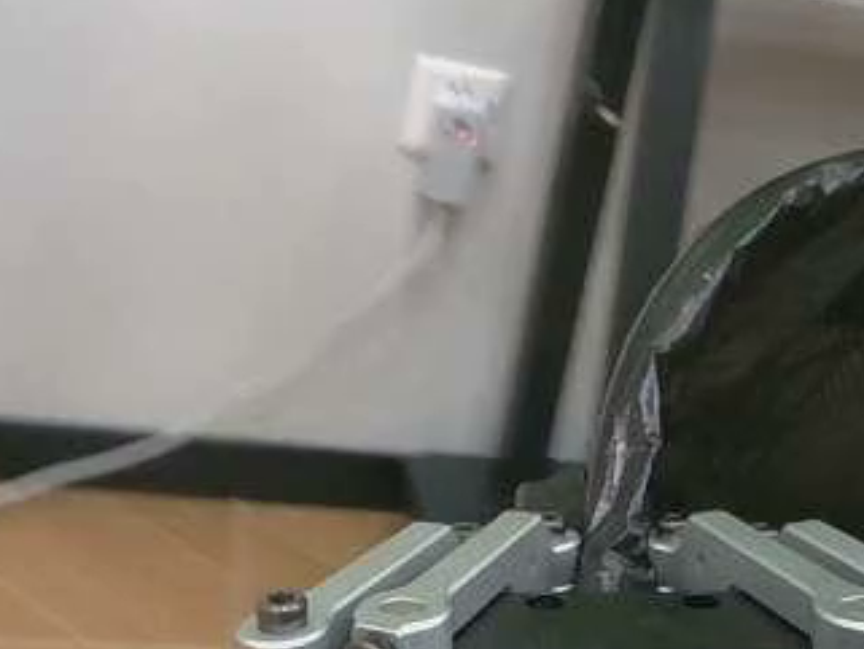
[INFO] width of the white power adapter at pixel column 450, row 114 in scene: 7.9 cm
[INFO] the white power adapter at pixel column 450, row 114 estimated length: 12.7 cm
